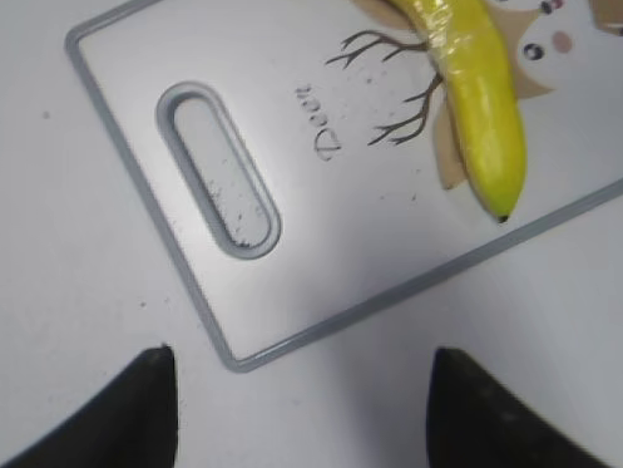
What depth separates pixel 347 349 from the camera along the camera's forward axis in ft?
1.18

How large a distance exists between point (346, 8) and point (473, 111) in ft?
0.31

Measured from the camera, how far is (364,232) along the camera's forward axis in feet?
1.16

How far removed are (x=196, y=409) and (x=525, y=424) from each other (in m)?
0.29

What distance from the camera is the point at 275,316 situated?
0.35 metres

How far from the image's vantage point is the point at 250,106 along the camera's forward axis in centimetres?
35.1

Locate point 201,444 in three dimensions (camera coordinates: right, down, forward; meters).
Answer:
(-0.064, 0.122, 0.358)

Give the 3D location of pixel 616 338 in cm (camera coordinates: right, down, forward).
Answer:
(17.4, 6.0, 36.2)

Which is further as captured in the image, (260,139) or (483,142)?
(260,139)

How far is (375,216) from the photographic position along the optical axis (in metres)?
0.35

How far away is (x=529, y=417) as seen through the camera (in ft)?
0.31

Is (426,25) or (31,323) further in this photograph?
(31,323)

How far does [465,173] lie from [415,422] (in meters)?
0.15

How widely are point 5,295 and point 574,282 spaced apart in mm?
329

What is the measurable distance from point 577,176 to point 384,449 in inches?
7.53

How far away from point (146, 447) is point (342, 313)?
24.2cm

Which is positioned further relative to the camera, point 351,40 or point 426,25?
point 351,40

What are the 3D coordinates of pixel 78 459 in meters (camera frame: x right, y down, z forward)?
(-0.033, 0.032, 0.087)

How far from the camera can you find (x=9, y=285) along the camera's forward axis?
1.162ft

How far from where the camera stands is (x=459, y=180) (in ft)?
1.16

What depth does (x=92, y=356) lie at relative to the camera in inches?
14.00
